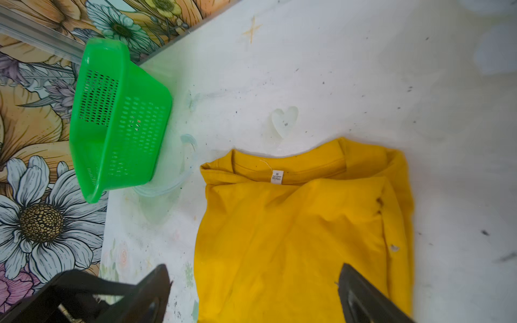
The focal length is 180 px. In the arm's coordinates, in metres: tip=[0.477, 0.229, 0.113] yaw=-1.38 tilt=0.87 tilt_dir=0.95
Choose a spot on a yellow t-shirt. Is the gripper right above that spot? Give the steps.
Yellow t-shirt: at (279, 236)
Going straight down, the gripper lands at: (310, 241)
Gap right in the image ~ -0.026 m
Gap up in the image ~ 0.002 m
Image right, in the arm's axes = (cos(yaw), sin(yaw)) = (cos(-1.38), sin(-1.38)) = (0.190, -0.982)
Image up, in the arm's axes = (-sin(yaw), cos(yaw)) = (0.982, 0.190)
Move = gap right * image right + gap up * image up = -0.026 * (0.190, -0.982) + 0.002 * (0.982, 0.190) = (-0.003, 0.026) m
Target = tip + move = (0.477, 0.229) + (-0.003, 0.026) = (0.474, 0.255) m
Length of the move = sqrt((-0.003)**2 + 0.026**2) = 0.026 m
Lined up (within 0.02 m)? 0.026 >= 0.02, so no
